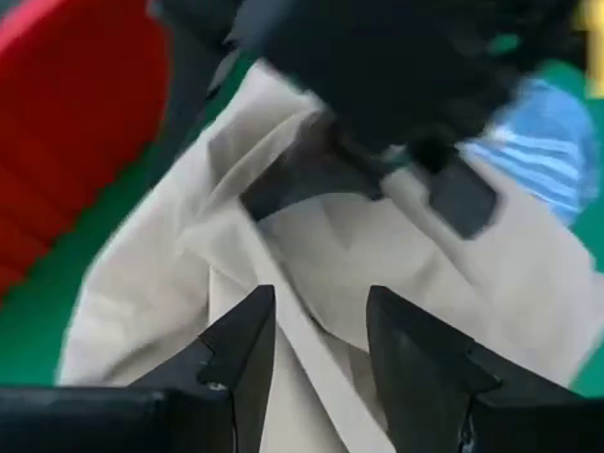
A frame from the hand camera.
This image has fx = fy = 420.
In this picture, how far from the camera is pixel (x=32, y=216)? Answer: Approx. 34.6 centimetres
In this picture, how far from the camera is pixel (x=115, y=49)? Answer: Approx. 31.7 centimetres
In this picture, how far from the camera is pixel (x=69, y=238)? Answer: Approx. 39.8 centimetres
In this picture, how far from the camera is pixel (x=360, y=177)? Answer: Approx. 16.7 centimetres
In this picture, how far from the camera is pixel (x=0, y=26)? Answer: Approx. 24.1 centimetres
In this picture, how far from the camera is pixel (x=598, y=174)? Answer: Approx. 43.8 centimetres
